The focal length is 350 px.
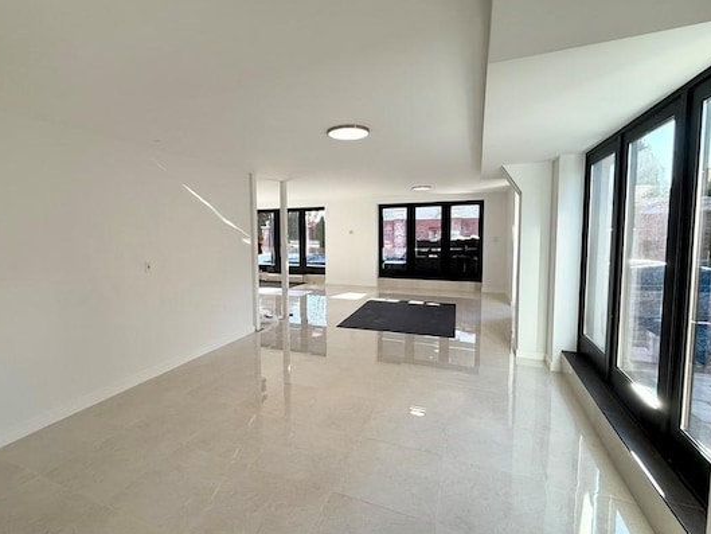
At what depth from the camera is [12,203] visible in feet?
7.36

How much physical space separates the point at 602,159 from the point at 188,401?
4.19 meters

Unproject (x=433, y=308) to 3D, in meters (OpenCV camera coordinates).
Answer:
(1.39, 0.76, 6.61)

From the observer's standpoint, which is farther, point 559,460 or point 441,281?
point 441,281

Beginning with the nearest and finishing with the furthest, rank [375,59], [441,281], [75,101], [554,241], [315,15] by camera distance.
[315,15]
[375,59]
[75,101]
[554,241]
[441,281]

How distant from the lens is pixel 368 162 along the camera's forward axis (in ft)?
13.9

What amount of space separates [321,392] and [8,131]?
3076mm

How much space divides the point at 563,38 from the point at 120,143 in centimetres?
334

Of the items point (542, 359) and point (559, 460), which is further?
point (542, 359)

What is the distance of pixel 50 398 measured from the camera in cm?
253

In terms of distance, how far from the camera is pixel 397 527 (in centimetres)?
175

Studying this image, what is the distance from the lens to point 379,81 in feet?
6.53

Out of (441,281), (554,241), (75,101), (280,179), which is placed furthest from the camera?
(441,281)

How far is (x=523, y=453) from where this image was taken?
2.36 meters

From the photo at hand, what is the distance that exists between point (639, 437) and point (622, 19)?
2.24 m

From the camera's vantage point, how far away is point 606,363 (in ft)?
9.90

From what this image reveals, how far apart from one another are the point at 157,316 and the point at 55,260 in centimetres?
112

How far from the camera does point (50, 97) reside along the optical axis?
2.00 meters

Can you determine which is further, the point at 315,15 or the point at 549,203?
the point at 549,203

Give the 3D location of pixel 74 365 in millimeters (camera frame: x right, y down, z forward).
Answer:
(-2302, 797, 2691)

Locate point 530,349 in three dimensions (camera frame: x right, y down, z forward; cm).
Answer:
(191, 90, 408)

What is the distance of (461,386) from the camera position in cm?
334

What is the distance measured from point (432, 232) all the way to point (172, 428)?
7598 millimetres
